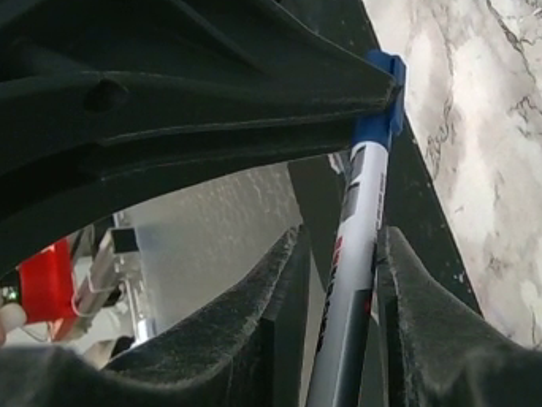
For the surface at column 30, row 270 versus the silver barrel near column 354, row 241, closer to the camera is the silver barrel near column 354, row 241.
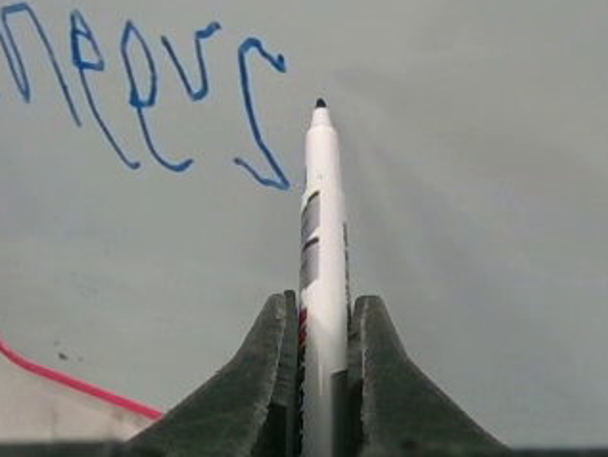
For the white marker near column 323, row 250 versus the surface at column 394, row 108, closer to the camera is the white marker near column 323, row 250.
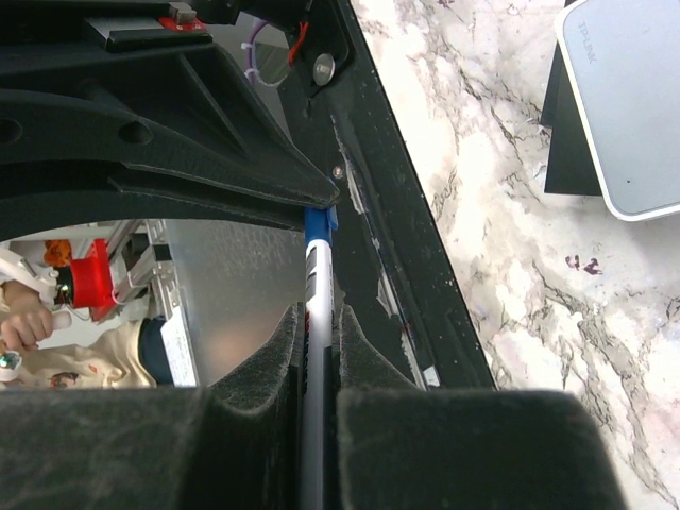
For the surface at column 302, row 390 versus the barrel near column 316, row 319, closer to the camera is the surface at column 302, row 390.
